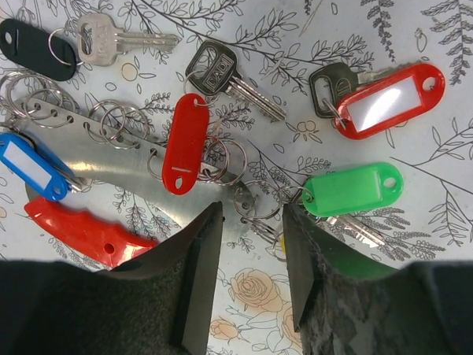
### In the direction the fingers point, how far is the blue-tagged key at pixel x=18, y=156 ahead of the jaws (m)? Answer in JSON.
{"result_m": 0.03}

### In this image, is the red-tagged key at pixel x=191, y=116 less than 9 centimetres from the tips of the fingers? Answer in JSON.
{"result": true}

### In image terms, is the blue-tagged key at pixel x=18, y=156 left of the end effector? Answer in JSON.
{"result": true}

